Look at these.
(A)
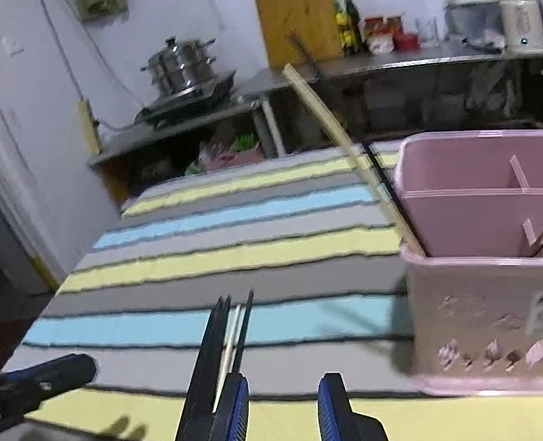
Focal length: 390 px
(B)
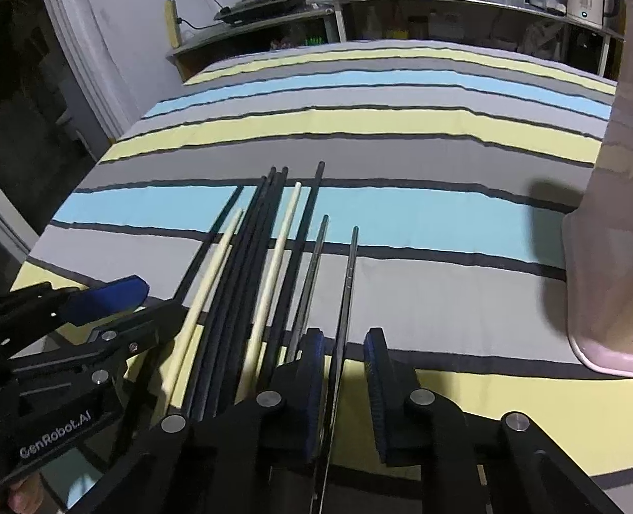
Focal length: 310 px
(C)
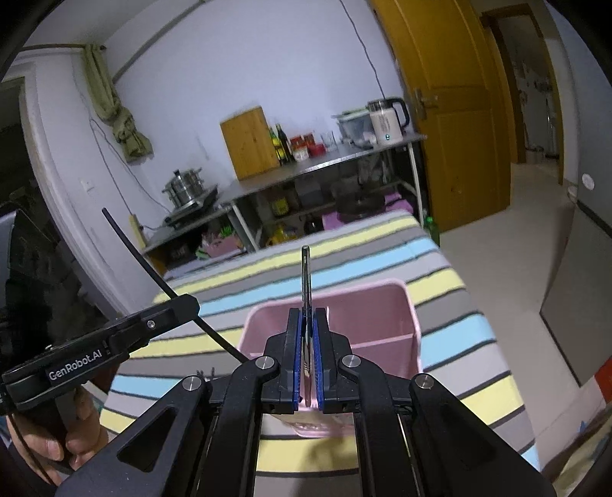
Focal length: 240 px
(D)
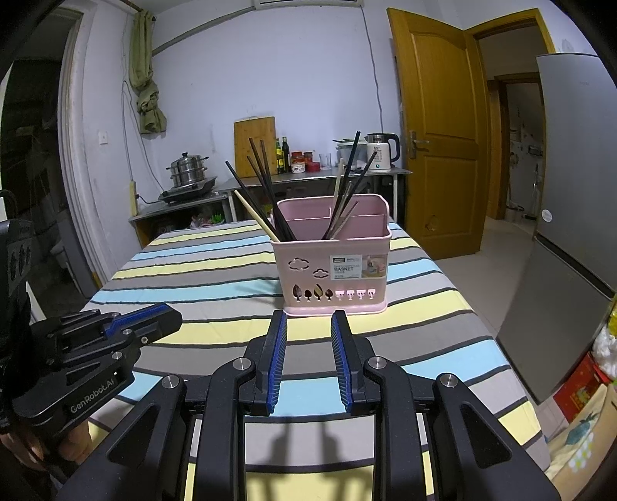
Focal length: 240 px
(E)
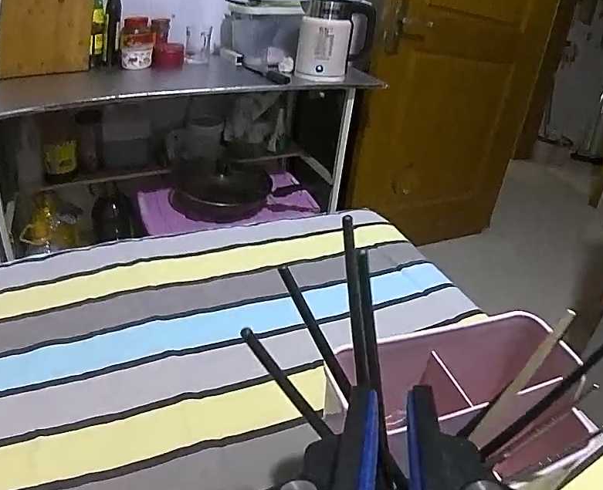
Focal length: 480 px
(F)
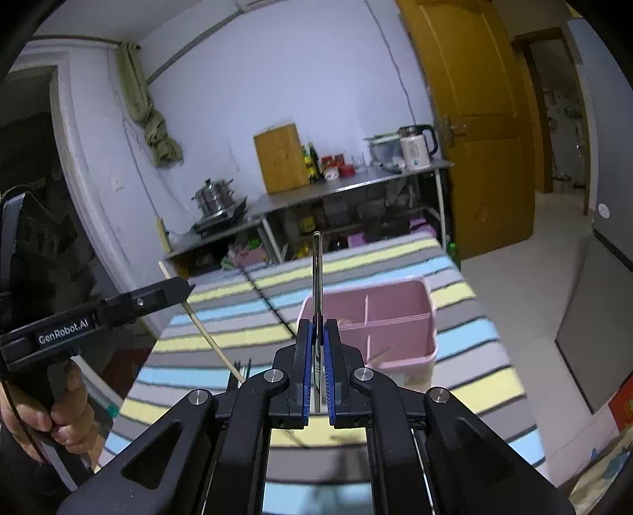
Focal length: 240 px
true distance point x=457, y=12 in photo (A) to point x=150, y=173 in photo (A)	1.40m
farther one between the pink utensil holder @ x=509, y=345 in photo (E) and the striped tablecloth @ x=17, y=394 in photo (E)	the striped tablecloth
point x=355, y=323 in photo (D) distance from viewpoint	0.30m
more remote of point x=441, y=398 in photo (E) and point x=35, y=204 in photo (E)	point x=35, y=204 in photo (E)
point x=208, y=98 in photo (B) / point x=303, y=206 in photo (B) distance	0.28m
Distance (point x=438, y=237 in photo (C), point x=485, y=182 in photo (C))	0.62m
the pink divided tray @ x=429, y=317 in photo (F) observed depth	0.23m
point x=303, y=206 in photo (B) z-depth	0.19m
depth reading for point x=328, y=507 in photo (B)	0.09m
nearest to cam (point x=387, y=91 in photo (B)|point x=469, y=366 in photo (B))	point x=469, y=366 in photo (B)
